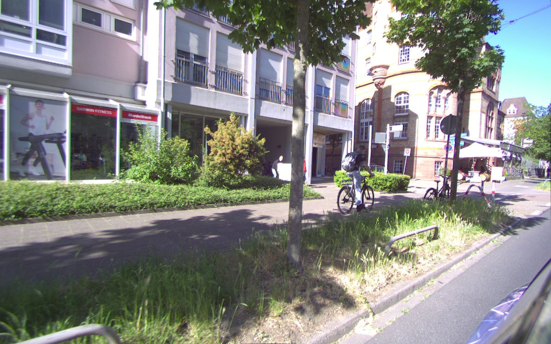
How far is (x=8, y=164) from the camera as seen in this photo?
25.2 ft

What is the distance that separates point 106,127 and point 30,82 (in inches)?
314

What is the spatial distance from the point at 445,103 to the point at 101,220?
3261cm

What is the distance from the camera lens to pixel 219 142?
788 centimetres

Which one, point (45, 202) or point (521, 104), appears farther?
point (521, 104)

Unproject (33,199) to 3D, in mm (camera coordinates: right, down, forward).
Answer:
(-4278, 535, 5111)

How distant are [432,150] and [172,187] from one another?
28747 millimetres

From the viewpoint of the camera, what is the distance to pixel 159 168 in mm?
7993

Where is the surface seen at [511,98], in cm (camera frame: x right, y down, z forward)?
(6404, -1804, 7598)

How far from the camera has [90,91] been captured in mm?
10351

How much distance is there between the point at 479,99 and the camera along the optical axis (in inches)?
1407

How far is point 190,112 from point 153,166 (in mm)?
6133

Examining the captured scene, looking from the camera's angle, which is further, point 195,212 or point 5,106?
point 5,106

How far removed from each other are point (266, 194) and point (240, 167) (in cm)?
108

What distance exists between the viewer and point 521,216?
28.2 ft

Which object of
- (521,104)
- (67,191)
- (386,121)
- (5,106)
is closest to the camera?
(67,191)

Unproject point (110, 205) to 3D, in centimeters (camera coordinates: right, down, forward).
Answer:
(-330, 73, 580)

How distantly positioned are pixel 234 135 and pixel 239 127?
2.46 ft

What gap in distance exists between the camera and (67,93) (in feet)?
32.3

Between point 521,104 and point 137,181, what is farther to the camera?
point 521,104

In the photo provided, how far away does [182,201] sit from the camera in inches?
267

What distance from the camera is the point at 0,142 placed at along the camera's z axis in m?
7.72

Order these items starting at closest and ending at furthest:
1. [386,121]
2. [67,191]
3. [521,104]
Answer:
[67,191] → [386,121] → [521,104]
